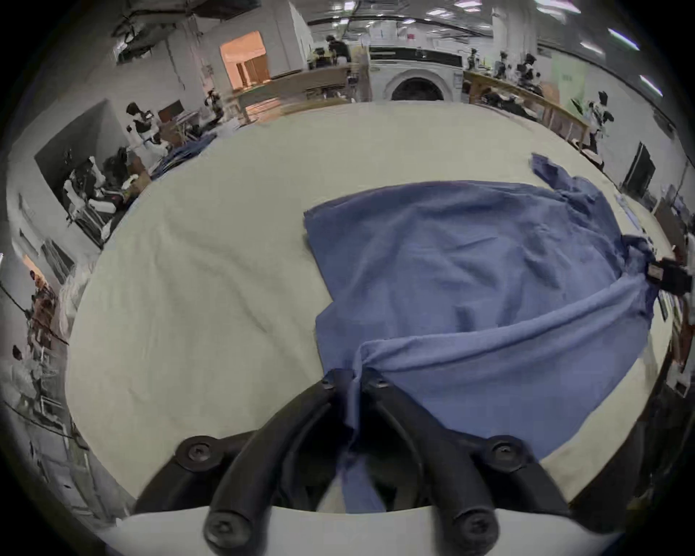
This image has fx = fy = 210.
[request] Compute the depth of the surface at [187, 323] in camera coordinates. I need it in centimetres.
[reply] Approximately 19.6 cm.
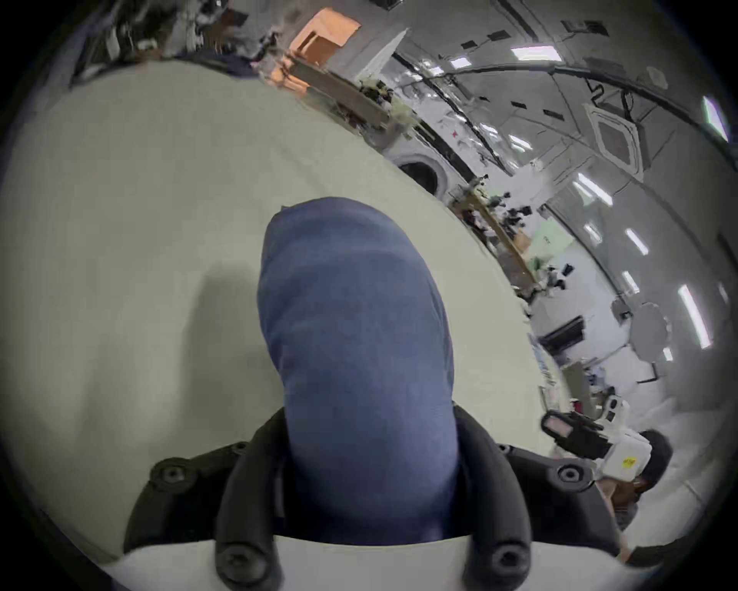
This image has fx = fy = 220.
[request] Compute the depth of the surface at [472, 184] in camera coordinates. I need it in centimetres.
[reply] Approximately 130.0 cm.
